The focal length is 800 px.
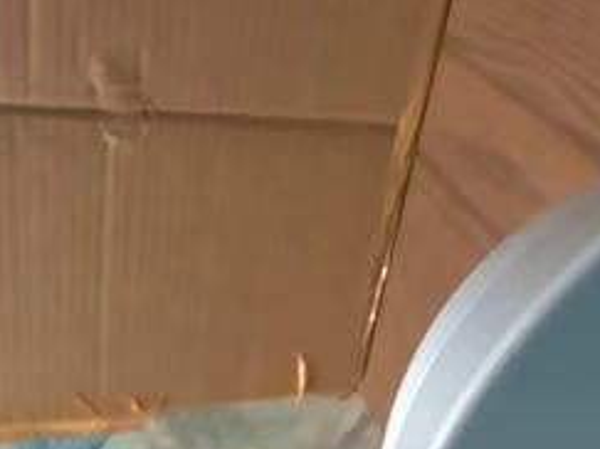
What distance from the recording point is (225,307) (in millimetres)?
514

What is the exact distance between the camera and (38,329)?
48.0 centimetres

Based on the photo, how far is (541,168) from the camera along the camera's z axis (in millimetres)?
379

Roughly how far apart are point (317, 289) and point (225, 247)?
0.241ft

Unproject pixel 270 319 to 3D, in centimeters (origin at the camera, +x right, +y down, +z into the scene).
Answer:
(-1.9, 6.3, 53.1)

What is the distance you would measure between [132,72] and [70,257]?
4.41 inches

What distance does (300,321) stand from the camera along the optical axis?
1.774 feet

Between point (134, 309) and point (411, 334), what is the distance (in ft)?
0.564

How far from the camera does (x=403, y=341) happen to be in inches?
20.26

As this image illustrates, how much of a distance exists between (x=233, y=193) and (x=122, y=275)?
8.0 centimetres

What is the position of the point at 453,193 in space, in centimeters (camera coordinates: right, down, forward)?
(8.8, -1.7, 45.7)

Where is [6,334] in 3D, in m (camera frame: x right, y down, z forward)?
(-0.168, 0.064, 0.475)

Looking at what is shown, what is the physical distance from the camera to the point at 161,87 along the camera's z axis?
435 millimetres

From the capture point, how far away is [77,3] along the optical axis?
403 millimetres

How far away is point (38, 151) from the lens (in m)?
0.430

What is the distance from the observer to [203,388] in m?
0.541
